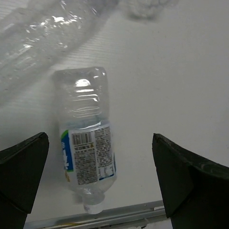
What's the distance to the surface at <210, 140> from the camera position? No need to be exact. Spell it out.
three hundred eighty-one millimetres
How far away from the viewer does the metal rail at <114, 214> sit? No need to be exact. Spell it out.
three hundred twenty-three millimetres
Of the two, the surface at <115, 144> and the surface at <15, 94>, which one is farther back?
the surface at <115, 144>
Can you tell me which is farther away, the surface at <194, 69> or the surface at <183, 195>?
the surface at <194, 69>
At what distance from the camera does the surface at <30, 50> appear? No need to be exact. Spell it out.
two hundred twenty-seven millimetres
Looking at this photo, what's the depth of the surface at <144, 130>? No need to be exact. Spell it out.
three hundred fifteen millimetres
